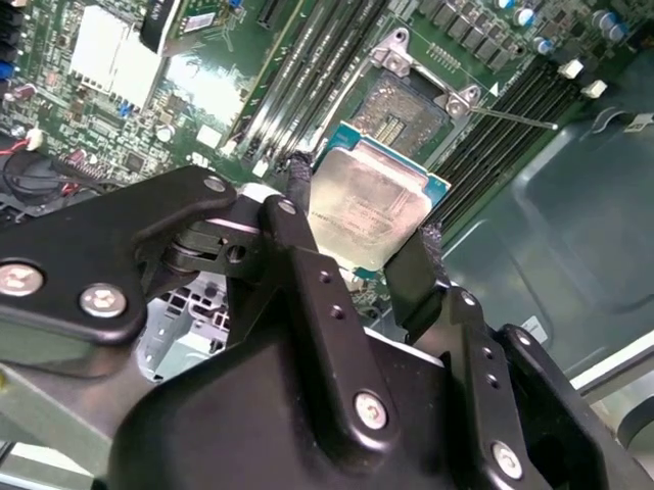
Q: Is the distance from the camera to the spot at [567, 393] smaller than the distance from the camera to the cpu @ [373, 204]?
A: yes
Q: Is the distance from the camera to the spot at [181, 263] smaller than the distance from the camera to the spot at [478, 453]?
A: no
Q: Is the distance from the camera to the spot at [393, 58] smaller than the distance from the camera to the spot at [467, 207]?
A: yes
